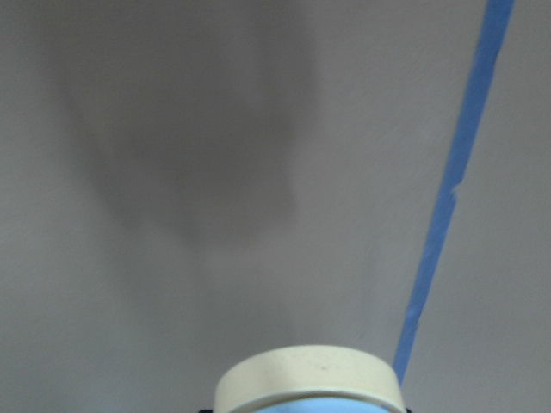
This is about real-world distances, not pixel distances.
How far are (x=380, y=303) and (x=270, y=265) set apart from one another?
2.37 inches

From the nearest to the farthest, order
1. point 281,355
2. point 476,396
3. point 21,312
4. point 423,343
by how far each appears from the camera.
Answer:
point 281,355
point 21,312
point 423,343
point 476,396

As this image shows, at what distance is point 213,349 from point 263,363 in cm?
9.7

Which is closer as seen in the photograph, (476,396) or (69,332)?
(69,332)

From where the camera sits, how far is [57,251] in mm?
167

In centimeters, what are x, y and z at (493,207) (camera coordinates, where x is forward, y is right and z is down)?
(16.4, 9.0, 0.0)

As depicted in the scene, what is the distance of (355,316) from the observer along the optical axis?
7.81 inches

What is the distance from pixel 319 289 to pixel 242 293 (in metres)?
0.036

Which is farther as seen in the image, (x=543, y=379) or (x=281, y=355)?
(x=543, y=379)

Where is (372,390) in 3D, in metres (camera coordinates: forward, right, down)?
(0.109, 0.026, 0.050)

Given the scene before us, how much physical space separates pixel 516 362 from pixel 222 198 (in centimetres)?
19.4

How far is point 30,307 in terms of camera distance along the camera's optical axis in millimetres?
185

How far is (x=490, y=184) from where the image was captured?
0.159 meters

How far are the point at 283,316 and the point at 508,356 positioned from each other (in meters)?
0.132

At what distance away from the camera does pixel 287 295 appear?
0.186 m

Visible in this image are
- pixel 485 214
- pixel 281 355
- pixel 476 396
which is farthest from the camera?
pixel 476 396

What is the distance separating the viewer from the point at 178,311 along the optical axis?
0.618 ft

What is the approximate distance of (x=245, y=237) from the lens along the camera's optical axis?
0.547 feet

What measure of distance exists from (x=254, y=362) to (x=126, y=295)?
90mm

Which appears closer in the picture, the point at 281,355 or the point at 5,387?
the point at 281,355

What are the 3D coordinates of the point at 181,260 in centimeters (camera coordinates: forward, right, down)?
(17.2, -4.0, 2.2)

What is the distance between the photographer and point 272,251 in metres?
0.172

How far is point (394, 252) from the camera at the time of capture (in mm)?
177
